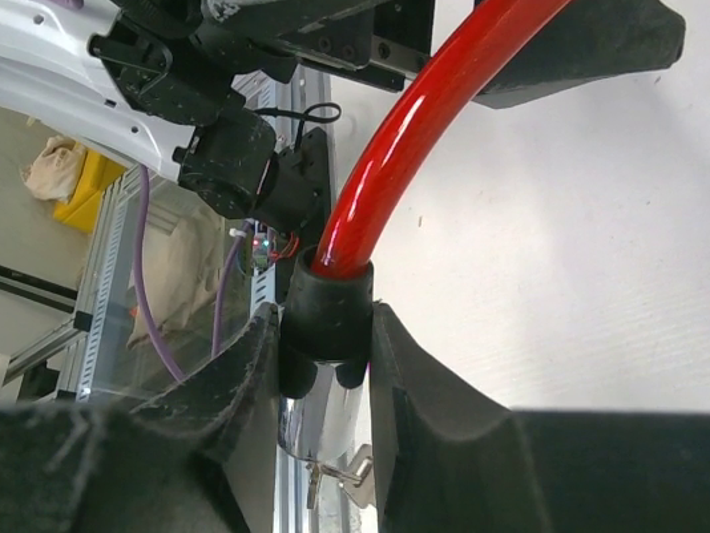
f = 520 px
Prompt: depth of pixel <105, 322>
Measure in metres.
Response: 0.757 m.

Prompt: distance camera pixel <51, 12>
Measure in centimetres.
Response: 27.8 cm.

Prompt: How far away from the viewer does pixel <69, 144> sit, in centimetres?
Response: 249.3 cm.

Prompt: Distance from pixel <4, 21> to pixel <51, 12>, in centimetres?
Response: 3.1 cm.

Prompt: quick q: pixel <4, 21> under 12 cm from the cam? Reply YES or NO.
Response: NO.

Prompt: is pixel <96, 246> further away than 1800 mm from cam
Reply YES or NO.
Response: NO.

